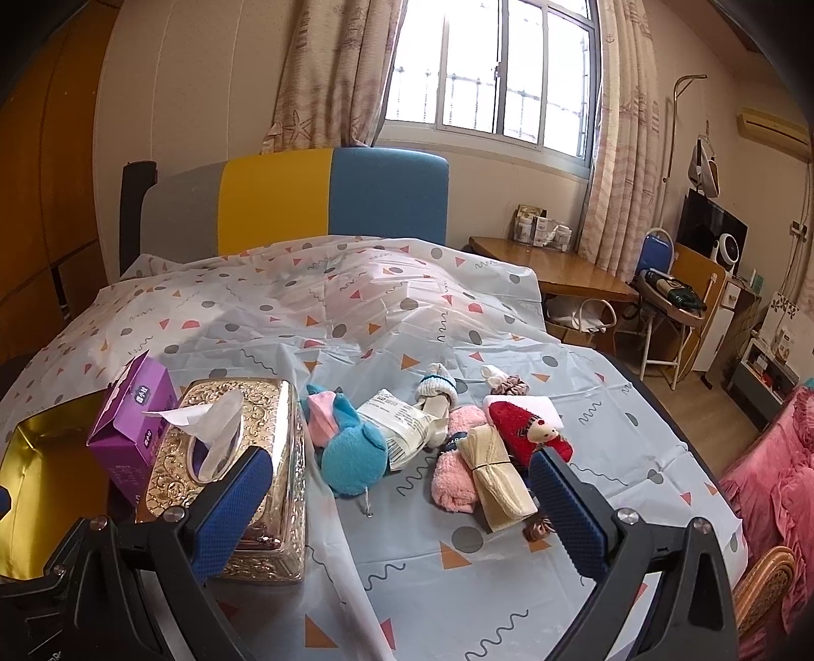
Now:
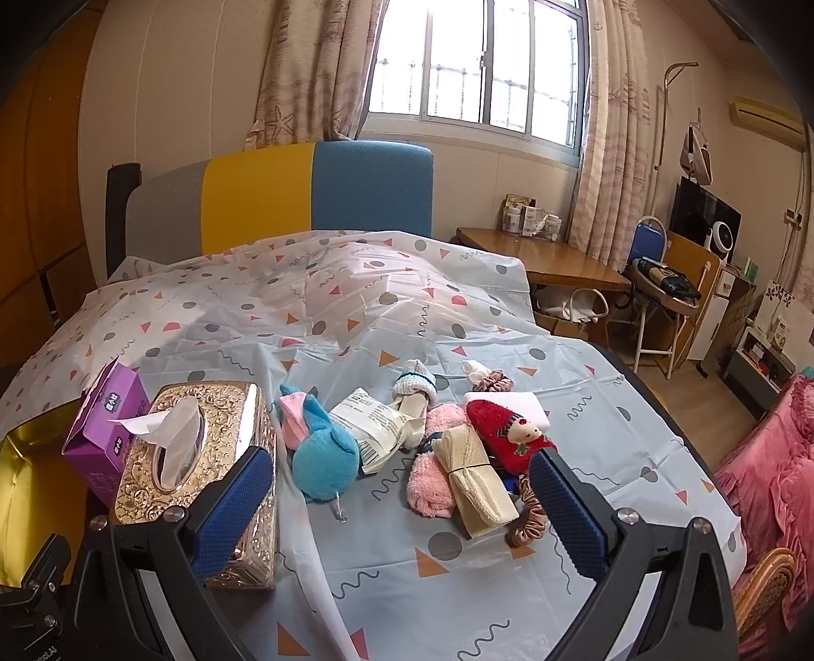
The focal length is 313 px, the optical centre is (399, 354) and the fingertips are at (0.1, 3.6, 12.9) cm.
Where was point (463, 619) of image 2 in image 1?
[485, 608]
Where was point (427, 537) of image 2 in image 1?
[450, 531]
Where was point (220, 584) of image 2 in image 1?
[250, 576]
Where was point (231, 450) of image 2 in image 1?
[268, 444]
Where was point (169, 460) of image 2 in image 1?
[211, 453]
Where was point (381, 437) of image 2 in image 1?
[408, 435]
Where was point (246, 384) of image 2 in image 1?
[279, 381]
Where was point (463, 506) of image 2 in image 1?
[486, 501]
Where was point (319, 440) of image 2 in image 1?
[350, 437]
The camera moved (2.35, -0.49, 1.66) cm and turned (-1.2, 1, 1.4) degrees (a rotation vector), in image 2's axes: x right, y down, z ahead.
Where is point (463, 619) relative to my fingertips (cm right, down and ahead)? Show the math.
Match in image 1: (485, 608)
Lens distortion: too large to triangulate
Depth by eye ≈ 18.4 cm
Right of the camera ≈ 5.2 cm
Down from the camera ≈ 21.7 cm
Offset = (right, down, depth) - fingertips = (5.2, 21.7, 18.4) - (0.1, 3.6, 12.9) = (5.1, 18.1, 5.5) cm
Between the fingers? no
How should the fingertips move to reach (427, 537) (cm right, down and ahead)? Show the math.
Match in image 1: (450, 531)
Lens distortion: too large to triangulate
Depth by eye ≈ 25.2 cm
Right of the camera ≈ 2.5 cm
Down from the camera ≈ 16.8 cm
Offset = (right, down, depth) - fingertips = (2.5, 16.8, 25.2) - (0.1, 3.6, 12.9) = (2.4, 13.2, 12.3) cm
Between the fingers? no
